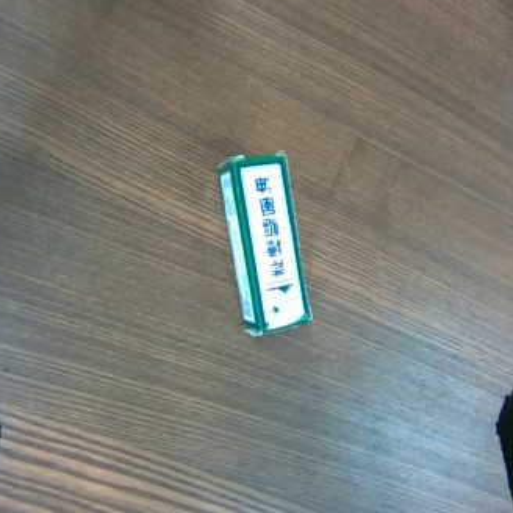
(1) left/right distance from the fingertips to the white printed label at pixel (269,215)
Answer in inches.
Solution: right: 0.4 inches
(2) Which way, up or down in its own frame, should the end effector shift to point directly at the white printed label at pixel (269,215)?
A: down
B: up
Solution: A
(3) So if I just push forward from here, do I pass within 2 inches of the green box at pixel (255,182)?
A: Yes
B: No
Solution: A
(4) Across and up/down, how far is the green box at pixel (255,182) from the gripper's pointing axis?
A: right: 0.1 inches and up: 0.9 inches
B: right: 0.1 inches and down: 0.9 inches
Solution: B
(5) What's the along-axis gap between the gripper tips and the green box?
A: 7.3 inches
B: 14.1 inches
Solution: A
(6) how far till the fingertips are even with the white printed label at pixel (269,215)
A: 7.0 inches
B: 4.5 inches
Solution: A
